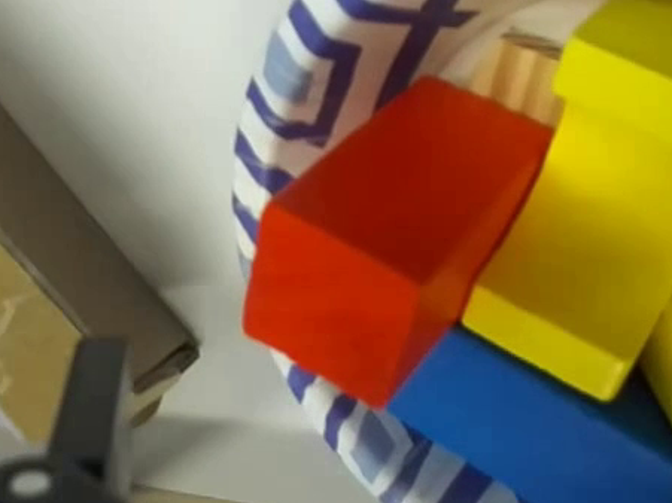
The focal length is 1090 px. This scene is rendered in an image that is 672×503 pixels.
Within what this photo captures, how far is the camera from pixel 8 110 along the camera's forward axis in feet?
1.023

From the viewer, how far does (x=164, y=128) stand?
0.281m

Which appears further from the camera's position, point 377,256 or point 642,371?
point 642,371

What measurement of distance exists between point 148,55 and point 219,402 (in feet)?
0.347

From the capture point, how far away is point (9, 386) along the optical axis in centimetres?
26.1

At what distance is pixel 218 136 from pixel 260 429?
0.299 feet

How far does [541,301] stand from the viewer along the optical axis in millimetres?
198

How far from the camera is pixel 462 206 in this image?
0.615ft

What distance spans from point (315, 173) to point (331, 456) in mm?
138

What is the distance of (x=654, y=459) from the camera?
19.7cm

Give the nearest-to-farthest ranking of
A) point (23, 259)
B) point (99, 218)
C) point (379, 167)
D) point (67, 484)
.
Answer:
point (67, 484) < point (379, 167) < point (23, 259) < point (99, 218)

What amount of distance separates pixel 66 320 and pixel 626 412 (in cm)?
12.2

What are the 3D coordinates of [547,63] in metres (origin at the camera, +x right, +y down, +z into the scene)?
(0.038, -0.035, 0.206)

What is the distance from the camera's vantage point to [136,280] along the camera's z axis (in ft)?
1.008

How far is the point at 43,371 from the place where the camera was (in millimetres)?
254

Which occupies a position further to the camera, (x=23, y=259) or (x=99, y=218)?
(x=99, y=218)

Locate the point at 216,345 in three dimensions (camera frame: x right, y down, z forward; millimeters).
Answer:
(-34, 27, 308)

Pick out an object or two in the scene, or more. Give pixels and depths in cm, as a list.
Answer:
- red block (391, 226): 17.8 cm
- blue block (541, 447): 20.9 cm
- stepped yellow block (602, 226): 20.0 cm
